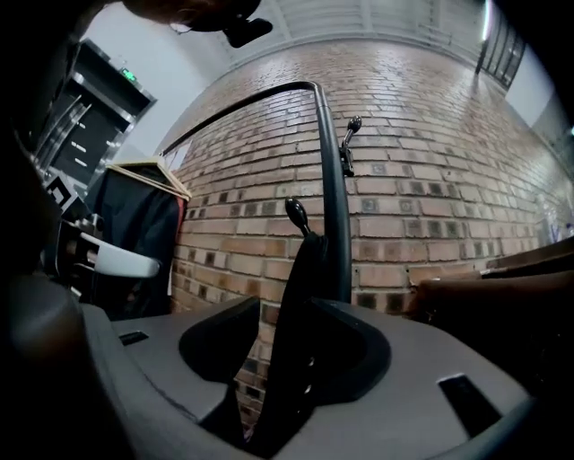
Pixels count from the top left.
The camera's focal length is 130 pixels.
is there a coat rack here
(Y/N)
Answer:
Y
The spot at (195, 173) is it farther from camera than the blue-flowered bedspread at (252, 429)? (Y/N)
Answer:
I can't find the blue-flowered bedspread in this picture.
Give me the direct distance from the spot at (343, 173) to the knobbed hook at (297, 214).
Answer:
Just about 6.6 cm.
